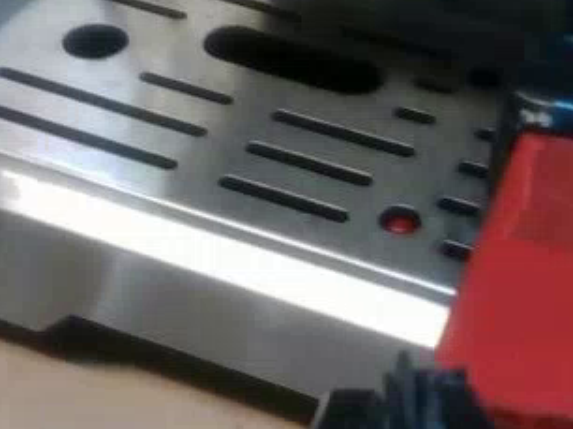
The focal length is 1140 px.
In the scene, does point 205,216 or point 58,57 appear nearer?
point 205,216

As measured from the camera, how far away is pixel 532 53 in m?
0.162

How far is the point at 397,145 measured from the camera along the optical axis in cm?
31.0

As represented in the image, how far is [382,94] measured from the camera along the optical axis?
327 mm

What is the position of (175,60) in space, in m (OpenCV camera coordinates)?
(-0.032, -0.045, 0.338)

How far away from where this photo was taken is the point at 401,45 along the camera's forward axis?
0.344m

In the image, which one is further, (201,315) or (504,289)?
(201,315)

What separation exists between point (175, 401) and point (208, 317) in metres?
0.040

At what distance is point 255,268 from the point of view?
278 mm

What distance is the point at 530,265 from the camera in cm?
13.9

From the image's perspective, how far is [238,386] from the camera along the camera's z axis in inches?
12.51

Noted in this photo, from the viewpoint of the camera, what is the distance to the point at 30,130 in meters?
0.314

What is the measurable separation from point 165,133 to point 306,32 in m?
0.064

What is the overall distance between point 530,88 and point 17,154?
182mm

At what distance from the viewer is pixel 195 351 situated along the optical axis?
0.962ft

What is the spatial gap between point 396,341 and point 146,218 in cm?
7.1

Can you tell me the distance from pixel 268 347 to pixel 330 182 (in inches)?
1.83

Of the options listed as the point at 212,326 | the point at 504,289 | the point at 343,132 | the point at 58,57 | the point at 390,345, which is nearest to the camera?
the point at 504,289

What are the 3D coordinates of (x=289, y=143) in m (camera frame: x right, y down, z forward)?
(0.001, -0.019, 0.309)

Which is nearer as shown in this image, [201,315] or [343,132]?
[201,315]

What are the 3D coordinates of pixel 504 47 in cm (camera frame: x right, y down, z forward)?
(6.6, -5.0, 34.1)

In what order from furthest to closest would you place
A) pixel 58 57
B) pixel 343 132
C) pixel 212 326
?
pixel 58 57, pixel 343 132, pixel 212 326
